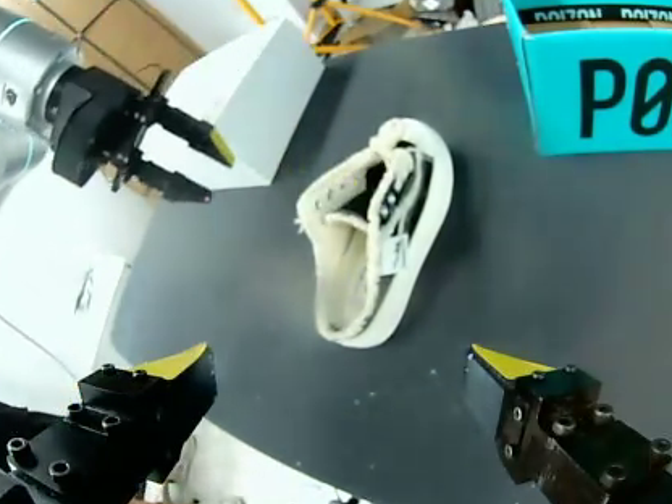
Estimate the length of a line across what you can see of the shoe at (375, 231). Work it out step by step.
True size ≈ 13.6 cm
Edges: (299, 198), (426, 253)
Size in pixels = √((426 - 299)² + (253 - 198)²) = 138 px
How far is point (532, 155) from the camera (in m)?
0.331
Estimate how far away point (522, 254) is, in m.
0.294
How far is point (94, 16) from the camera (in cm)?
101.7
